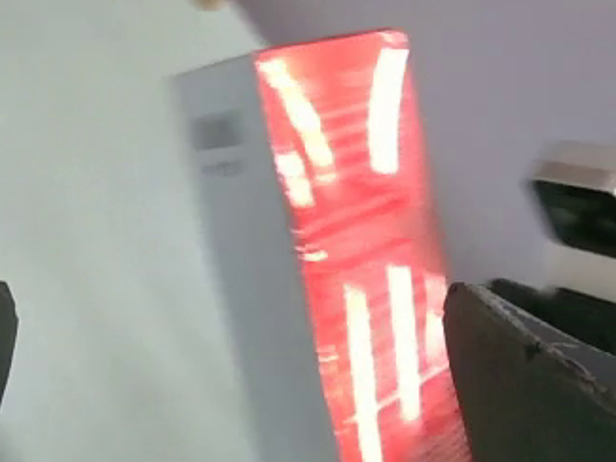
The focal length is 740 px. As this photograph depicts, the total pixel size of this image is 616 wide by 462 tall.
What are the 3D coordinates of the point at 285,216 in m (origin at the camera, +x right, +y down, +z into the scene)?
(-0.006, -0.004, 0.193)

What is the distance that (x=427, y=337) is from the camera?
0.748 ft

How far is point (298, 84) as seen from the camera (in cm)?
19.0

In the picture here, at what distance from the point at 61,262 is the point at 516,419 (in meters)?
0.445

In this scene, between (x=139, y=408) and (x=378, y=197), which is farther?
(x=139, y=408)

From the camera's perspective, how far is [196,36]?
31.11 inches

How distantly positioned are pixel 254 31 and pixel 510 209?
1.204ft

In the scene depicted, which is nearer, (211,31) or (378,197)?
(378,197)

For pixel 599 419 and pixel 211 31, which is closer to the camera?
pixel 599 419

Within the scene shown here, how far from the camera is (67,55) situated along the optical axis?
62.7 cm

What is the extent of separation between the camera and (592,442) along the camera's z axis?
0.092 metres

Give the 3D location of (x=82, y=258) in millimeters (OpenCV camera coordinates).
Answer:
(-164, 20, 524)

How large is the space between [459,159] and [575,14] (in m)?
0.200

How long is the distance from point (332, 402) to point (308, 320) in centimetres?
2.7

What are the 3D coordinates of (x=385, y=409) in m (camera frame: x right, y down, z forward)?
(0.022, 0.052, 0.220)

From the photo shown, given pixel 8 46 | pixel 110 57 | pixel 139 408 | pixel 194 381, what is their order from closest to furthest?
pixel 139 408, pixel 194 381, pixel 8 46, pixel 110 57

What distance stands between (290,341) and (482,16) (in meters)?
0.710

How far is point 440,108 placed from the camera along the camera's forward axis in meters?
0.885

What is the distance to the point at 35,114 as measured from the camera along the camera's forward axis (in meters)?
0.565

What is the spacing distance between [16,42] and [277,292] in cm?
48.7

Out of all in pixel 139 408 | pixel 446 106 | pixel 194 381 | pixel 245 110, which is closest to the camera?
pixel 245 110

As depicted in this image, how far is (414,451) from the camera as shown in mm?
230

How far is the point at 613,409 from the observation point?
8.8cm
